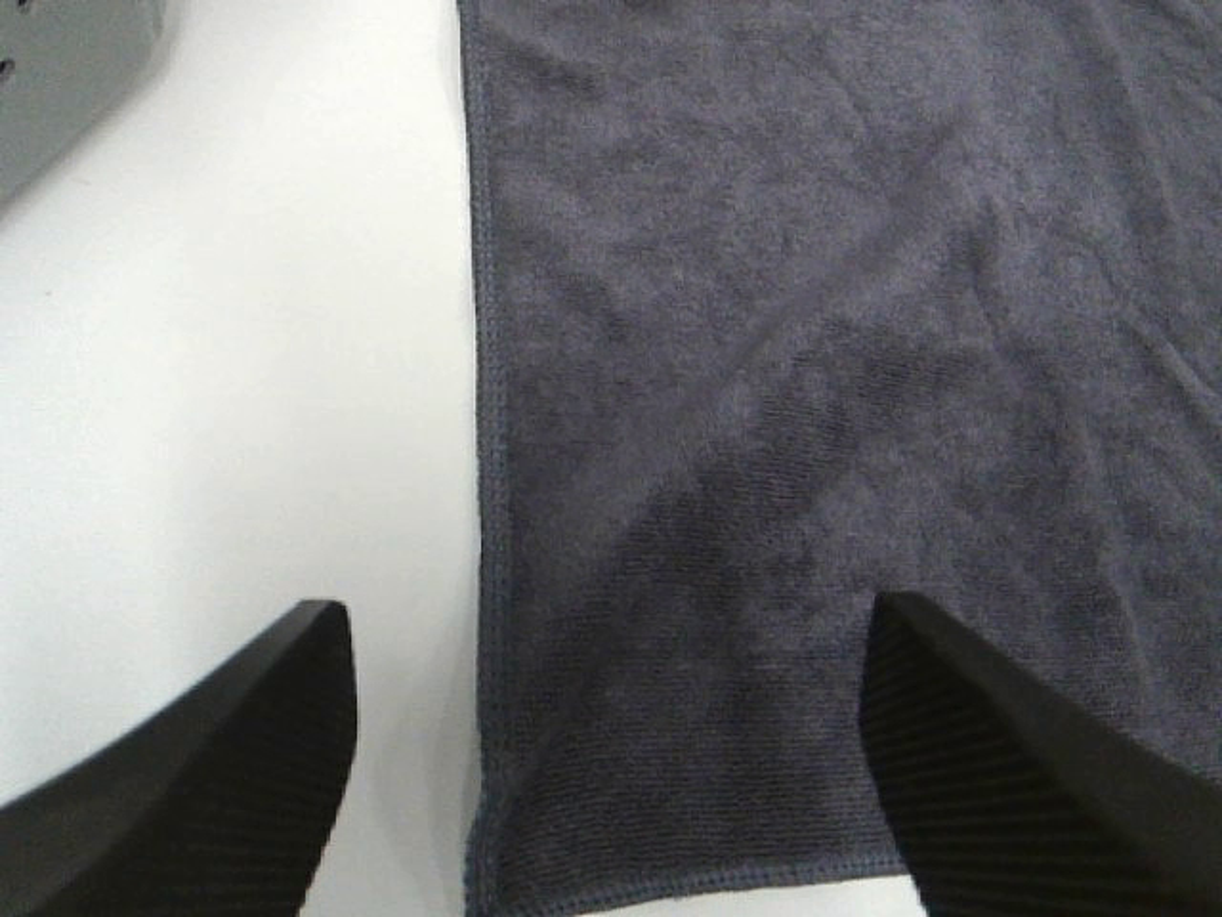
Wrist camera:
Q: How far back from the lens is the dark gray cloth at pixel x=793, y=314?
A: 25 cm
